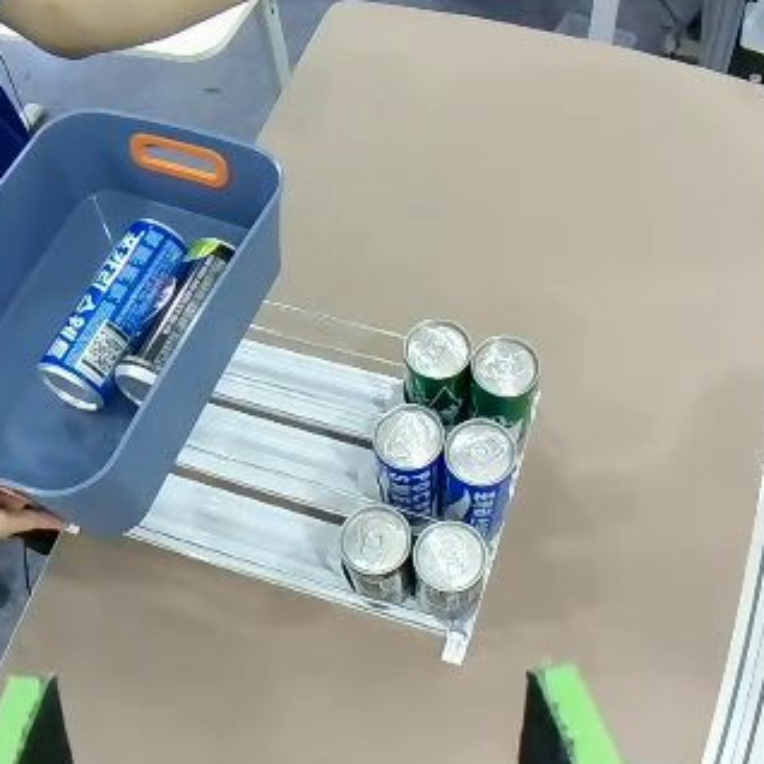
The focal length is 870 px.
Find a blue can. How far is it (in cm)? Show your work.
Location: (126, 296)
Edges: (63, 399), (166, 226)
Size in pixels = √((166 - 63)² + (399 - 226)²) = 201 px
Actual size ≈ 13.7 cm
Depth = focal length × actual size / size in pixels = 870 × 13.7 / 201 = 59.3 cm
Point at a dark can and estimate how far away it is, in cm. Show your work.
Location: (433, 344)
Edges: (407, 373), (467, 373)
Size in pixels = 467 - 407 = 60 px
Actual size ≈ 4.5 cm
Depth = focal length × actual size / size in pixels = 870 × 4.5 / 60 = 65.2 cm
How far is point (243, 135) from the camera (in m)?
2.127
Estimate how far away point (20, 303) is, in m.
0.624
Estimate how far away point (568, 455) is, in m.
0.743
